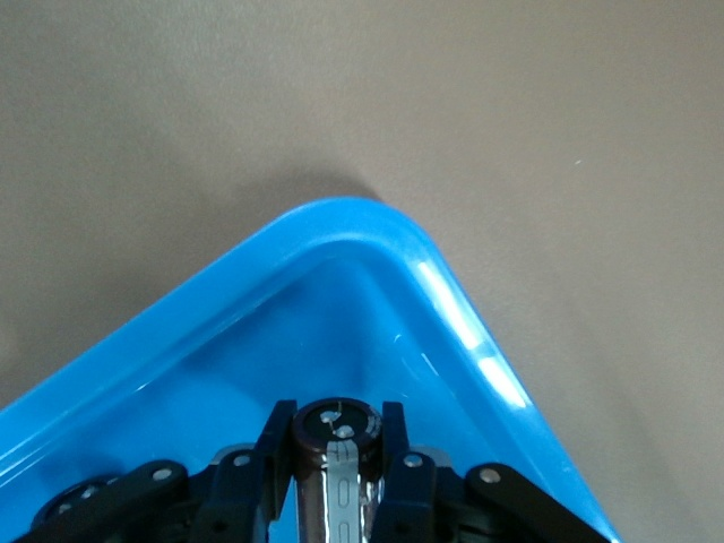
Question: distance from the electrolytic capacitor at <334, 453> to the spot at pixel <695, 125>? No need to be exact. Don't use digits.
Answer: Eight inches.

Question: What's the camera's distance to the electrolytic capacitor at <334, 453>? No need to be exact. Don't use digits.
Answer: Five inches.

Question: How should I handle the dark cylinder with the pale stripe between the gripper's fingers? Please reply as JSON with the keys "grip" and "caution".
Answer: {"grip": "hold it by the sides of its body", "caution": "don't touch or bridge the metal terminals on its end, as it may hold a charge"}

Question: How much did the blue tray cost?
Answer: Can't tell from the photo.

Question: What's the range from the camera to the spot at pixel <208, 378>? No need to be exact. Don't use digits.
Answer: Seven inches.

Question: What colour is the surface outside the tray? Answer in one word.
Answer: Grey

